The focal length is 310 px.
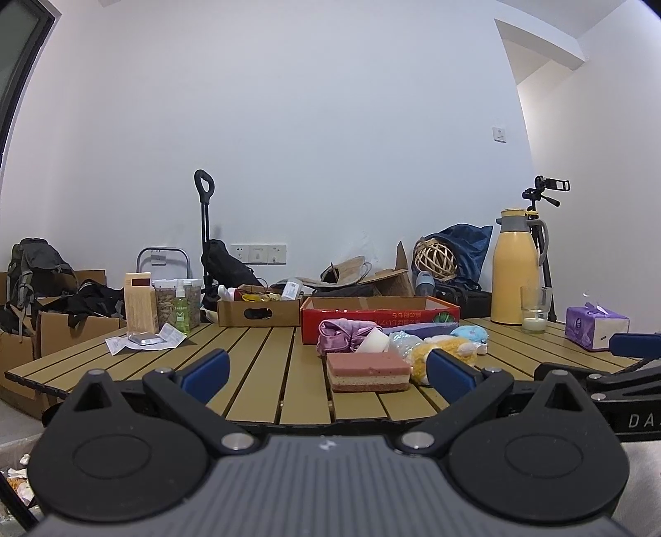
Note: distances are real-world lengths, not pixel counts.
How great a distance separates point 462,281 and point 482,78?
4.154 ft

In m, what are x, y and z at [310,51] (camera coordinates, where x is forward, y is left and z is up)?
(1.326, 0.099, 1.197)

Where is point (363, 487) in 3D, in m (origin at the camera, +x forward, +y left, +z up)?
(0.045, -0.006, -0.037)

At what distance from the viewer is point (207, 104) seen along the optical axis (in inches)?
51.23

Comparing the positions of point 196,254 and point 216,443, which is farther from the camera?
point 196,254

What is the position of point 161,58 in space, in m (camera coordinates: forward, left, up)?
(1.254, 0.974, 1.258)

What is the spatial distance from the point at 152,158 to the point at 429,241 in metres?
1.396

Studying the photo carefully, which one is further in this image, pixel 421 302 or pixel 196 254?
pixel 196 254

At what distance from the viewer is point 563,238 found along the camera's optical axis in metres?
2.015

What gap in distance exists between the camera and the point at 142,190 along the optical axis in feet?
4.245

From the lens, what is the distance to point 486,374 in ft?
0.305

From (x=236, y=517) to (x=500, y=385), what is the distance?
80 mm

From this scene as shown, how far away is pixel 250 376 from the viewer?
41.9 centimetres

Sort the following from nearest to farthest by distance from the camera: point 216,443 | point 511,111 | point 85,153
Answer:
1. point 216,443
2. point 85,153
3. point 511,111

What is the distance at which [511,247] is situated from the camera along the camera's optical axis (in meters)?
0.704

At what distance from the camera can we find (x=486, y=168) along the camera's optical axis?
55.45 inches

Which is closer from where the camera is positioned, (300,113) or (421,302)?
(421,302)

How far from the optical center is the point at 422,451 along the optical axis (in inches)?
2.12

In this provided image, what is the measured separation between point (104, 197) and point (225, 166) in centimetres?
70.8

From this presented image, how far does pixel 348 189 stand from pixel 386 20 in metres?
1.155

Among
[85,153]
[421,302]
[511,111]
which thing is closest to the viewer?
[421,302]

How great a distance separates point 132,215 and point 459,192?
5.369 feet

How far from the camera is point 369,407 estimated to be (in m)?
0.319
